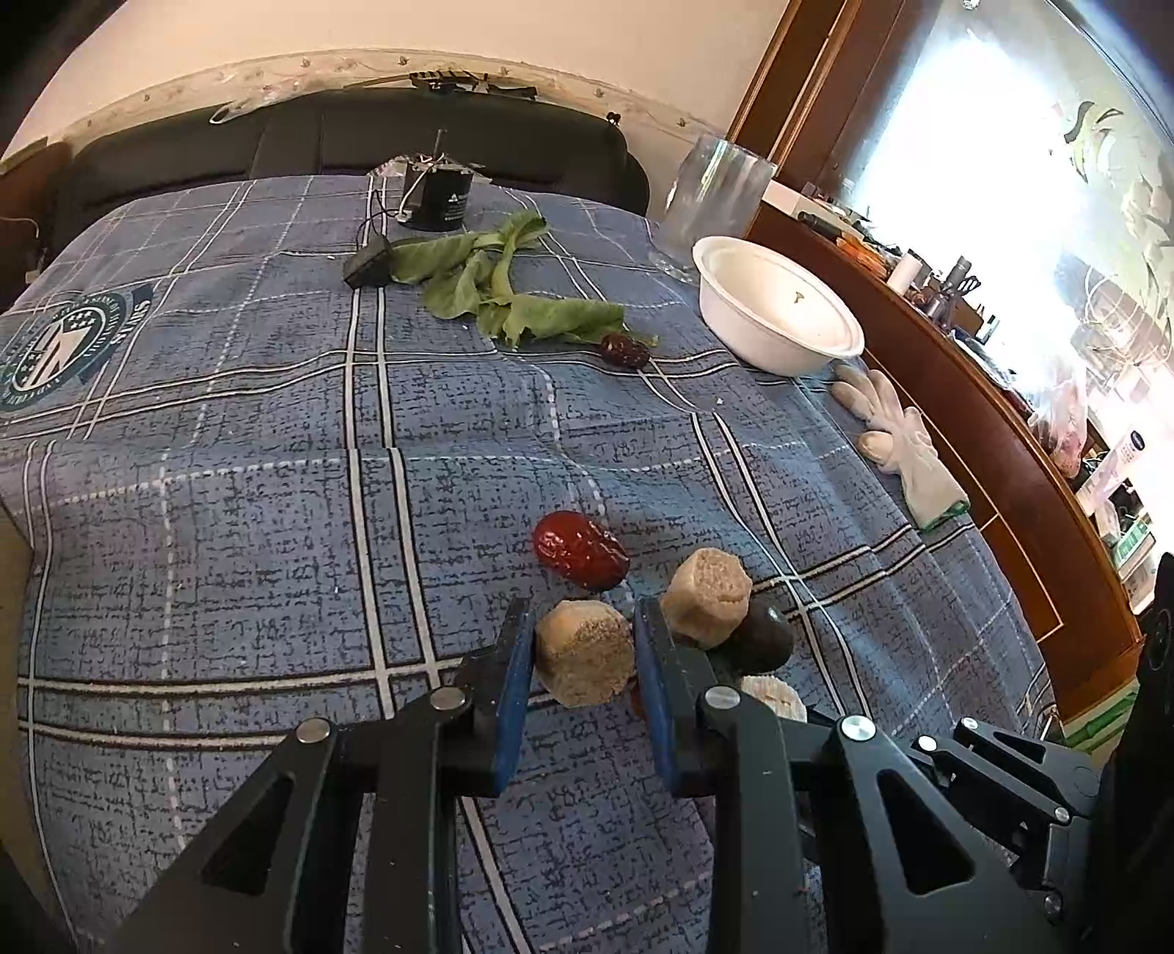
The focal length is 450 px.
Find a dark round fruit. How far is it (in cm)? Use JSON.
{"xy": [764, 637], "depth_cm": 13.6}
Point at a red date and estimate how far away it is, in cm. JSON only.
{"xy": [580, 551], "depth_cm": 14.1}
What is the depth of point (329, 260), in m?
0.236
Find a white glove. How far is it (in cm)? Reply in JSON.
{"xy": [903, 448], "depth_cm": 26.4}
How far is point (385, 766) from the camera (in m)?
0.059
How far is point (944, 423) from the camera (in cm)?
50.6
